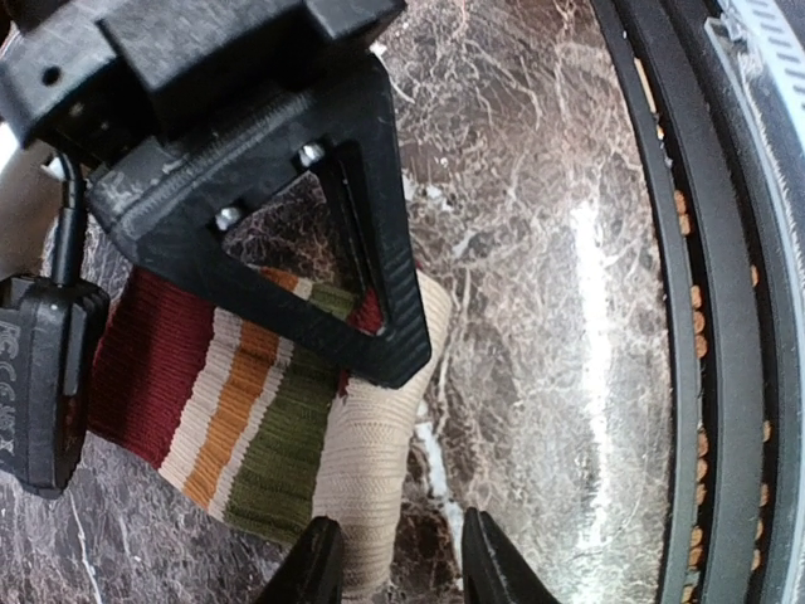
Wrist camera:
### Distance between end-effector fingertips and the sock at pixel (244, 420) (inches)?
The sock at pixel (244, 420) is 2.6 inches away.

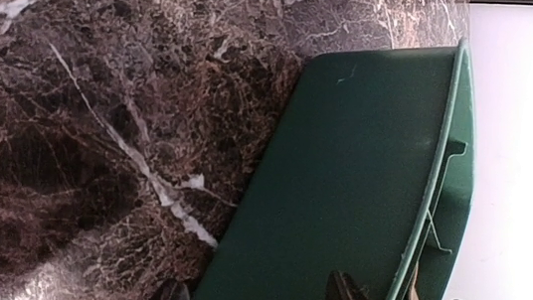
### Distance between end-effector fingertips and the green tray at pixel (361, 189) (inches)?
The green tray at pixel (361, 189) is 2.1 inches away.

